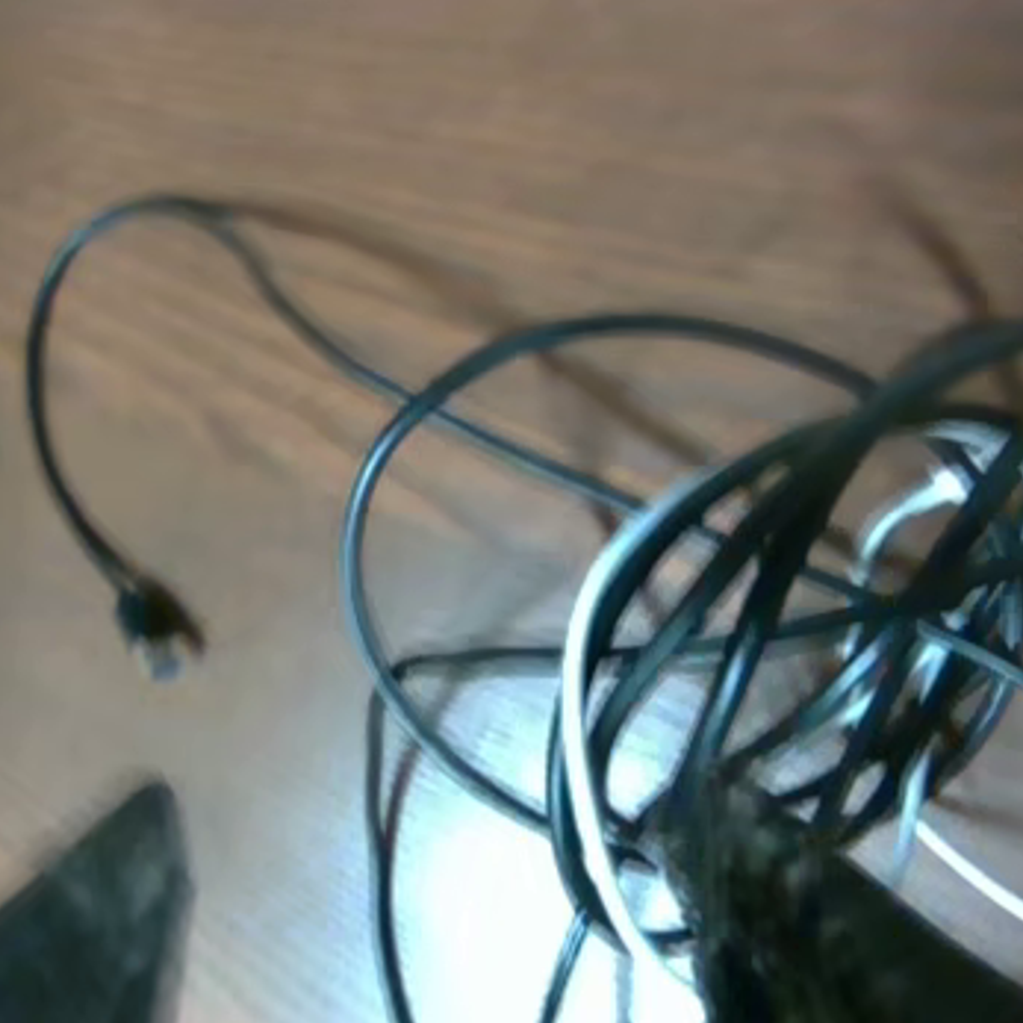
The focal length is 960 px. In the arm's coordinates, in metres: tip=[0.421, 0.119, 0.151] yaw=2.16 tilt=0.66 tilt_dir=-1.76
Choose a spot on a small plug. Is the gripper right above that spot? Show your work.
Small plug: pixel (157, 623)
Spot straight below the gripper: (731, 673)
Offset right in the image ≈ -0.191 m
Offset up in the image ≈ 0.002 m
Image right, in the arm's axes = (cos(yaw), sin(yaw)) = (cos(2.16), sin(2.16)) = (-0.556, 0.831)
Image up, in the arm's axes = (-sin(yaw), cos(yaw)) = (-0.831, -0.556)
Move = offset right × image right + offset up × image up = -0.191 × (-0.556, 0.831) + 0.002 × (-0.831, -0.556) = (0.105, -0.160) m
Target = tip + move = (0.421, 0.119) + (0.105, -0.160) = (0.526, -0.041) m
Length of the move = √(0.105² + (-0.160)²) = 0.191 m
Lined up (within 0.02 m)? 0.191 ≥ 0.02, so no
